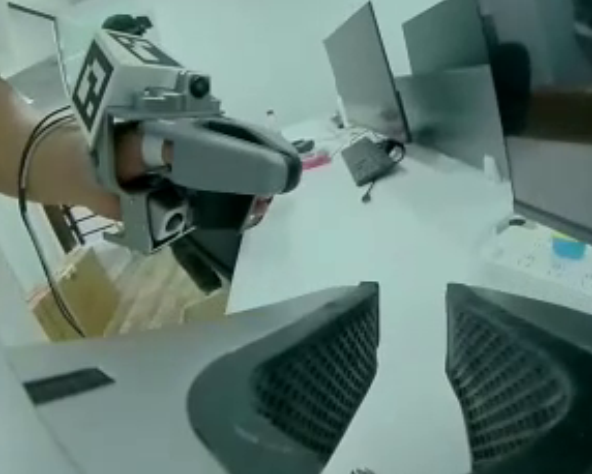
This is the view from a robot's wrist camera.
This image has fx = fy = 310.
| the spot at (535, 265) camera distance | 0.312m. |
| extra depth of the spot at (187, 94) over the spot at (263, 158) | 0.053m. |
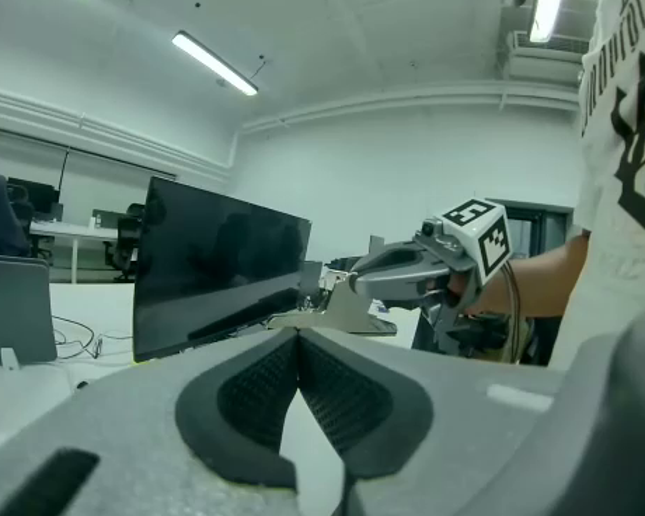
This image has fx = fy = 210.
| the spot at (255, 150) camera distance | 3.262m. |
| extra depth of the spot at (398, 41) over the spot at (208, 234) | 1.231m. |
